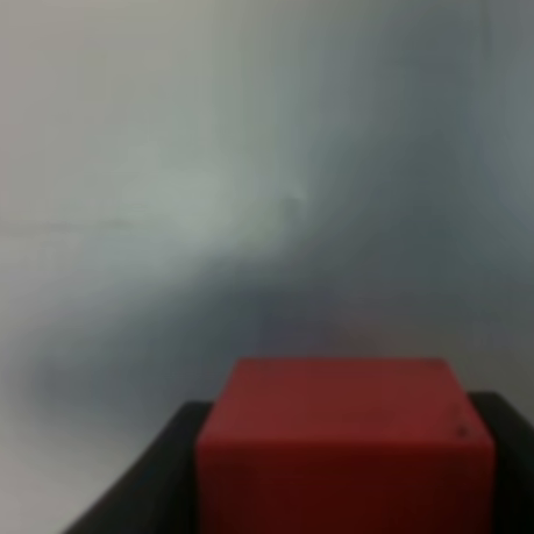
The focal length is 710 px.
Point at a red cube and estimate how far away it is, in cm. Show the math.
Position in the image: (313, 446)
Edges: (197, 446), (493, 446)
Span in the image = 493 - 197 = 296 px
Physical span ~ 3.9 cm
Depth = focal length * physical span / span in the image = 710 * 3.9 / 296 = 9.4 cm
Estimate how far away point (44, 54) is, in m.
0.144
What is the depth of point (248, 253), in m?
0.147
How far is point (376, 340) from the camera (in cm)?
14.9
